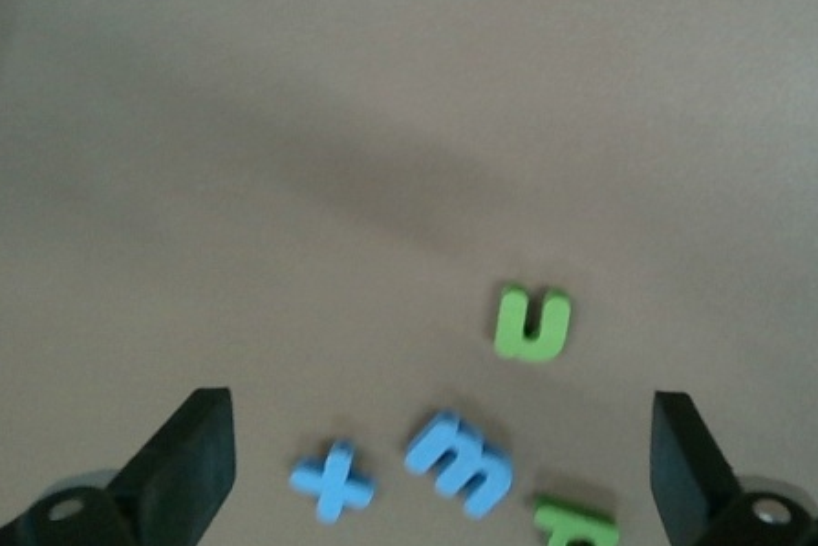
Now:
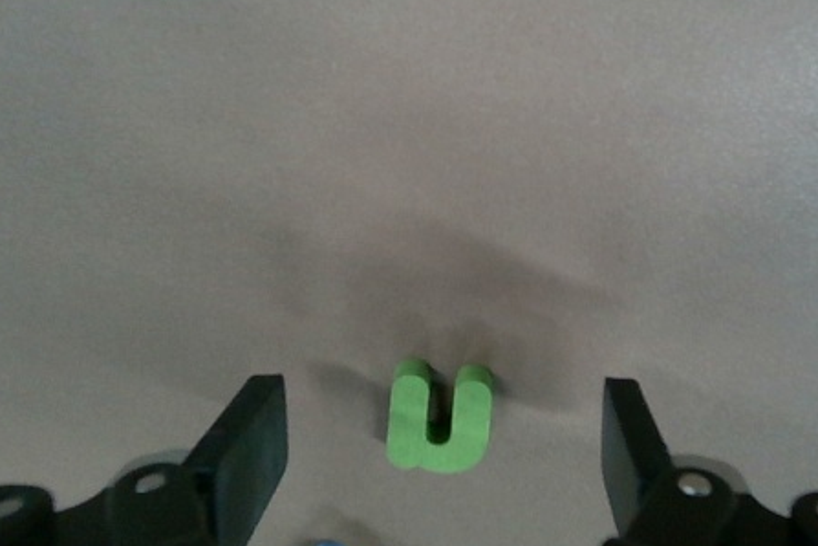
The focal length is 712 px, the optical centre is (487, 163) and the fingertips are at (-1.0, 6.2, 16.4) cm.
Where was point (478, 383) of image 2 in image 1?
[561, 301]
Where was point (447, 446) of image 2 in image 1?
[536, 343]
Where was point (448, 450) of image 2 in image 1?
[537, 346]
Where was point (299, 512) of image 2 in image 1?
[426, 387]
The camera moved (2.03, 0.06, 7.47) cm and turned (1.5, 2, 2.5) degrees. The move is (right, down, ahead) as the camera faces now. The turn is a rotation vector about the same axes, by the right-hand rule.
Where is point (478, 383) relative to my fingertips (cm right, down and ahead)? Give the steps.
Same point in image 1: (561, 301)
Lens distortion: small
With the camera's turn undone = (561, 301) rotated by (-1.5, -2, -2.5) degrees = (543, 317)
Shift in y = 317 - 383 = -66 px
Pixels from centre = 317 - 163 = 154 px
Depth = (focal length * move down - pixels from centre * move ahead) / shift = (712 * 0.06 - 154 * 7.47) / (-66) = (42.72 - 1150.38) / (-66) = -1107.66 / (-66) = 16.8 cm
Right of the camera = (x - centre x) * depth / focal length = (478 - 487) * 16.8 / 712 = -0.2 cm
Down from the camera = (y - centre y) * depth / focal length = (383 - 163) * 16.8 / 712 = 5.2 cm
From the fingertips = (right, down, depth) - fingertips = (-0.2, 5.2, 16.8) - (-1.0, 6.2, 16.4) = (0.8, -1.0, 0.4) cm
Between the fingers? yes
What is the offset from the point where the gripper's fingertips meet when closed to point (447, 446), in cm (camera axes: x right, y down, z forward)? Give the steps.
Same point in image 1: (536, 343)
Lens distortion: small
With the camera's turn undone = (536, 343) rotated by (-1.5, -2, -2.5) degrees = (520, 361)
Shift in y = 361 - 446 = -85 px
Pixels from centre = 361 - 163 = 198 px
Depth = (focal length * move down - pixels from centre * move ahead) / shift = (712 * 0.06 - 198 * 7.47) / (-85) = (42.72 - 1479.06) / (-85) = -1436.34 / (-85) = 16.9 cm
Right of the camera = (x - centre x) * depth / focal length = (447 - 487) * 16.9 / 712 = -0.9 cm
Down from the camera = (y - centre y) * depth / focal length = (446 - 163) * 16.9 / 712 = 6.7 cm
From the fingertips = (right, down, depth) - fingertips = (-0.9, 6.7, 16.9) - (-1.0, 6.2, 16.4) = (0.1, 0.5, 0.5) cm
Between the fingers? yes
